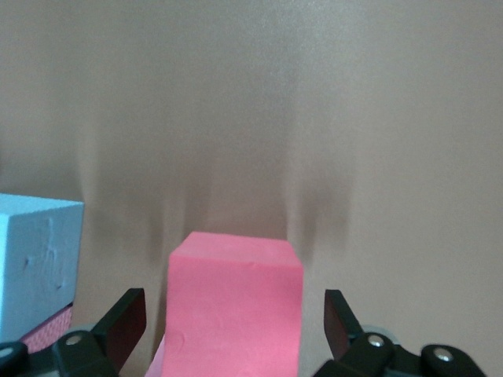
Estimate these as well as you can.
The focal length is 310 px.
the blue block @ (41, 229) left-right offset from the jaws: left by 9.6 cm
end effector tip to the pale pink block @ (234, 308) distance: 4.3 cm
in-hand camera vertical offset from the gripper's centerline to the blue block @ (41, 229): up by 4.4 cm
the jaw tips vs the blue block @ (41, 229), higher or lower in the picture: lower
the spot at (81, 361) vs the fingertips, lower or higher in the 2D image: lower
